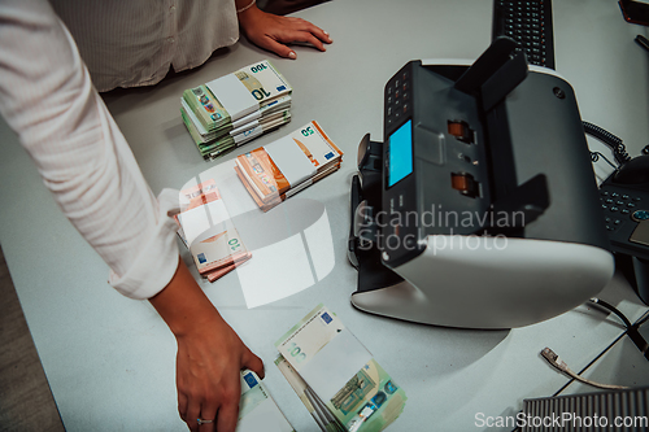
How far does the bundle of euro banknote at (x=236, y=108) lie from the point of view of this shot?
Approximately 0.540 meters.
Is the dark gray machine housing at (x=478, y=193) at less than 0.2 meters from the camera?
No.
